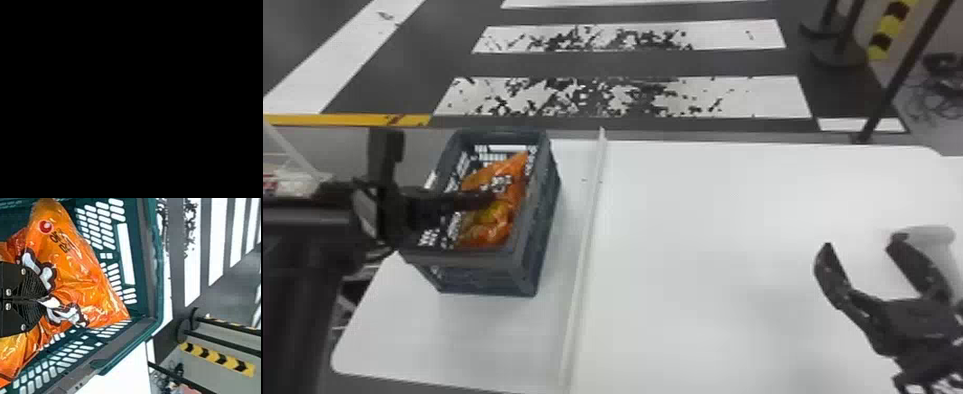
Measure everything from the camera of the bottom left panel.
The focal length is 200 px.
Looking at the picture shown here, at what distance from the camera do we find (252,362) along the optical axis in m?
2.297

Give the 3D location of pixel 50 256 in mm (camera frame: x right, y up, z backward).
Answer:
(-96, 48, -225)

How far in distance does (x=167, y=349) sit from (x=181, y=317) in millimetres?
451

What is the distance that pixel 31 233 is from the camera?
21.4cm

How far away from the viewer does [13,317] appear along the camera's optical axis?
173 millimetres

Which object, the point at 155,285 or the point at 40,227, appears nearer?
the point at 40,227

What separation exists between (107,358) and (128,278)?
0.506 ft

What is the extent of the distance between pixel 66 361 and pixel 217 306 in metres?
3.643

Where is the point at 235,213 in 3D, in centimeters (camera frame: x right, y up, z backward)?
(175.5, 140.8, -353.2)

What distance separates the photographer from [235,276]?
4196 millimetres

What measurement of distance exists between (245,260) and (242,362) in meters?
3.199

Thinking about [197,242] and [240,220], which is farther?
[240,220]

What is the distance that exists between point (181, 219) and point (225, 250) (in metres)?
1.651

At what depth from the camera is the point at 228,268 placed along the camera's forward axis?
12.434 feet

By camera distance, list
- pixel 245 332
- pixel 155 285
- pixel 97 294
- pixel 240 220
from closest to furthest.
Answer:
pixel 97 294 < pixel 155 285 < pixel 245 332 < pixel 240 220

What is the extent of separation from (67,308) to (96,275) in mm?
60

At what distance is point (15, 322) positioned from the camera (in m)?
0.175

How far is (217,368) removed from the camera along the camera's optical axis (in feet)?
8.080

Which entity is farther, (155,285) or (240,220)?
(240,220)

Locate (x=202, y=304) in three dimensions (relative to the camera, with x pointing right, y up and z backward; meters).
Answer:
(1.067, -0.137, -3.061)

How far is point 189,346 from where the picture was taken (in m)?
2.640

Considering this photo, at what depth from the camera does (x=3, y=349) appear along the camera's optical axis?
19.5 centimetres

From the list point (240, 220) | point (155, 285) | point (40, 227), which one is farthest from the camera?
point (240, 220)
